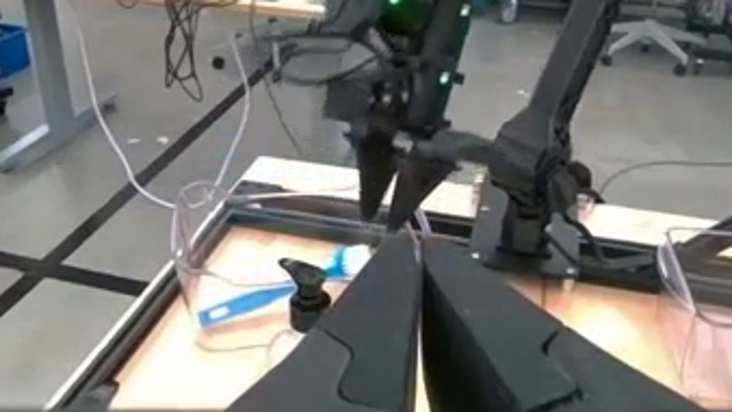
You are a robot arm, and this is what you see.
The blue brush located at (265, 298) appears at a camera distance of 76.1 cm.
The spot at pixel (131, 293) appears at a camera distance of 210.1 cm.
In camera coordinates, the spot at pixel (185, 285) has a depth of 77.4 cm.
In this image, the depth of the spot at pixel (22, 350) is roughly 188.7 cm.
In the real scene, the spot at pixel (568, 382) and the blue brush located at (265, 298) are separated by 71.3 cm, point to point.
